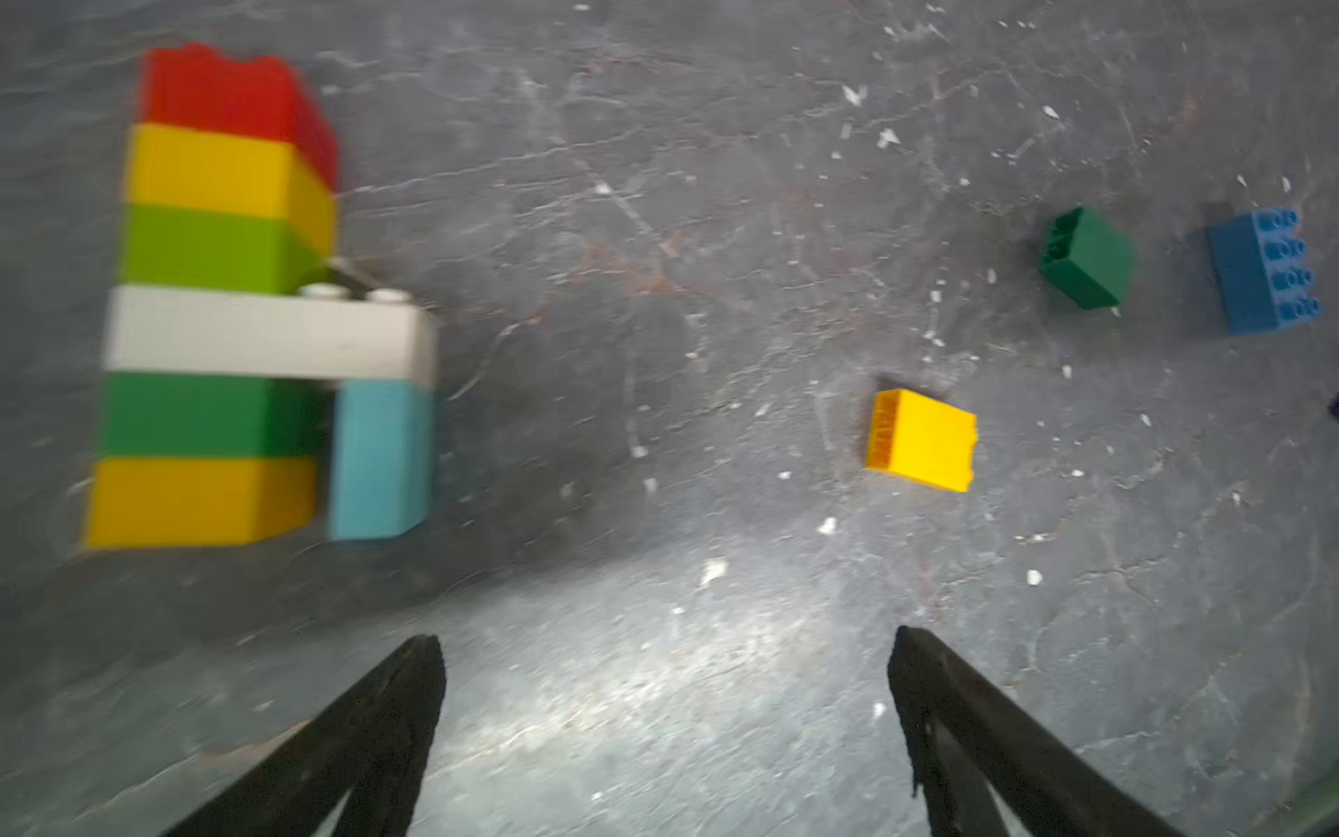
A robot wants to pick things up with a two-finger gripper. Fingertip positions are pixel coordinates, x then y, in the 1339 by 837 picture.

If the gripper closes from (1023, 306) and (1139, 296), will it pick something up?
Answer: No

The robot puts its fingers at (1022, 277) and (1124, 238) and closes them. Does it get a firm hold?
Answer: Yes

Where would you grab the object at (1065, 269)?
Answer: [[1057, 191], [1101, 335]]

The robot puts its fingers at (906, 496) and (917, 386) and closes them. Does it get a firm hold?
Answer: Yes

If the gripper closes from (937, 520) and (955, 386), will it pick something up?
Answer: Yes

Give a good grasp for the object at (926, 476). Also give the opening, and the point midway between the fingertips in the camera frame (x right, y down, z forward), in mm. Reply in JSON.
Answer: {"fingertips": [[907, 508], [925, 379]], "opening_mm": 54, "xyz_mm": [108, 17, 203]}

